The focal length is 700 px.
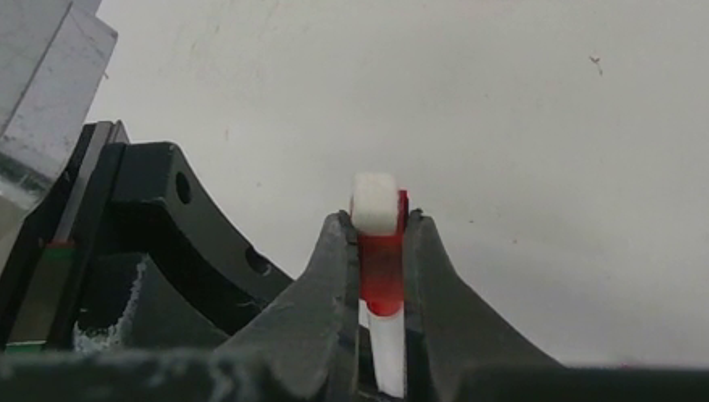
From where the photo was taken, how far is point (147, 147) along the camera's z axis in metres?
0.16

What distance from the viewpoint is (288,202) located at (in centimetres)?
40.6

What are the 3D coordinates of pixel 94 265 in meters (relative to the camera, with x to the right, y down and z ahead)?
(-0.052, 0.013, 0.143)

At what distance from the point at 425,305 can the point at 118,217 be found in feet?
0.29

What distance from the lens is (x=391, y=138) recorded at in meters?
0.38

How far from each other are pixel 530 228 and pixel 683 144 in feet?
0.24

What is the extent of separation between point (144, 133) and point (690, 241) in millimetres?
385

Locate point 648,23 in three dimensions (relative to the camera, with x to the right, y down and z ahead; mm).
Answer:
(135, -81, 307)

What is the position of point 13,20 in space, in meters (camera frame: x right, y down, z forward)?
(-0.049, -0.026, 0.102)

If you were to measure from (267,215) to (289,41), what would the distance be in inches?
4.72

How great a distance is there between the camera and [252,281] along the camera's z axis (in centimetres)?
18.1

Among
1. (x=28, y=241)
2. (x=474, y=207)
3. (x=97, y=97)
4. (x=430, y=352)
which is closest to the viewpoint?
(x=430, y=352)

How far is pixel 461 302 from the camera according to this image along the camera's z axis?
0.10 meters

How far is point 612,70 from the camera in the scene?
311mm

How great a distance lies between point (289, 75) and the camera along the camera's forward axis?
0.44 m

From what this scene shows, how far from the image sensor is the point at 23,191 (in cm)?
10.2

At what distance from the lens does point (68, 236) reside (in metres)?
0.15

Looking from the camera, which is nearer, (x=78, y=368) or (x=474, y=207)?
(x=78, y=368)

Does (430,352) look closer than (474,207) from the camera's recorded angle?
Yes

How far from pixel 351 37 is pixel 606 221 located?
20.1cm

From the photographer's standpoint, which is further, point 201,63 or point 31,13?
point 201,63

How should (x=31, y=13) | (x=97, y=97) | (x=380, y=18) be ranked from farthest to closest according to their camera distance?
(x=97, y=97), (x=380, y=18), (x=31, y=13)
